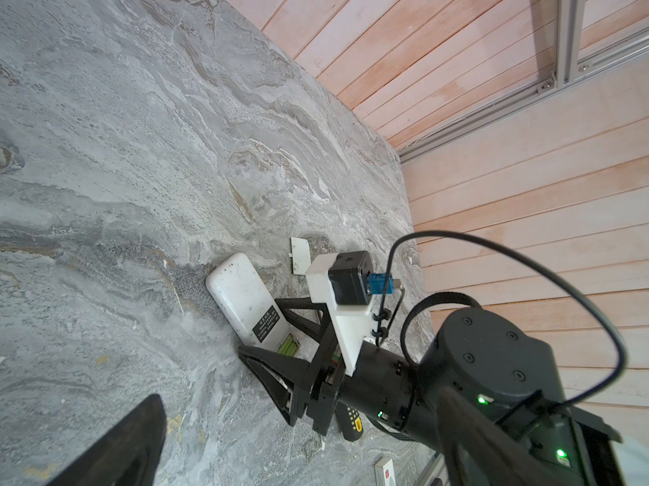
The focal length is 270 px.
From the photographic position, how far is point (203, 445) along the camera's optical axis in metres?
0.220

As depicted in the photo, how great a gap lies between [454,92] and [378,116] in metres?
0.182

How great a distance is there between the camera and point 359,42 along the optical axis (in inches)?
20.33

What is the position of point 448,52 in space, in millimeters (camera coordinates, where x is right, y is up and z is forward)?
(244, 357, 584)

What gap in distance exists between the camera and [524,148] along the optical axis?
72.7 centimetres

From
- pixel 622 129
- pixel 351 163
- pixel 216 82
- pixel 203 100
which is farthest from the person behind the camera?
pixel 622 129

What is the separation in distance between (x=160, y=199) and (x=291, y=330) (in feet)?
0.617

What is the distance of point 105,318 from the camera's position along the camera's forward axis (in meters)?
0.185

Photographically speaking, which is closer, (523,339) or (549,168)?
(523,339)

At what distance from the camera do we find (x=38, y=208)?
16.9cm

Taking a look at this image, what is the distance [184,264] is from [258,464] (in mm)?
196

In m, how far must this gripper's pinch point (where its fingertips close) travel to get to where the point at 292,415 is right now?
0.172

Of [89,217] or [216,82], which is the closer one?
[89,217]

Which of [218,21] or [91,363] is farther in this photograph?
[218,21]

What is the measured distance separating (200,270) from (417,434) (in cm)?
23.5

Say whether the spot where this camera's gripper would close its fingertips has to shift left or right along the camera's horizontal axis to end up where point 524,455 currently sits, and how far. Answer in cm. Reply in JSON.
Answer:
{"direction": "right", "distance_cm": 5.7}

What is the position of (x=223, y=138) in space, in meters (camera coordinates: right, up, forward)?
(-0.121, 0.115, 0.315)

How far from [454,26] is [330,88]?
0.792 feet

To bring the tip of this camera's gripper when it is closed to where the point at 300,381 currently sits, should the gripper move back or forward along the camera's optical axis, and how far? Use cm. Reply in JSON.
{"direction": "forward", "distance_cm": 12.7}

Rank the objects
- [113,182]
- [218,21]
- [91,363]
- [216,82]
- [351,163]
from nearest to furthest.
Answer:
[91,363] → [113,182] → [216,82] → [218,21] → [351,163]

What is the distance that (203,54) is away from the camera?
32.0 centimetres

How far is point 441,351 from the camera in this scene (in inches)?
7.70

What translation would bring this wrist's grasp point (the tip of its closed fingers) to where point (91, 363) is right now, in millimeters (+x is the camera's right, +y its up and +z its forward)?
(-153, -25, 81)

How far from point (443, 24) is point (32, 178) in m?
0.633

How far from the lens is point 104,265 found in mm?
192

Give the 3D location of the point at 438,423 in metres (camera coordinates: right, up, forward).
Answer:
(0.038, -0.058, 0.096)

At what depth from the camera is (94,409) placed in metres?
0.168
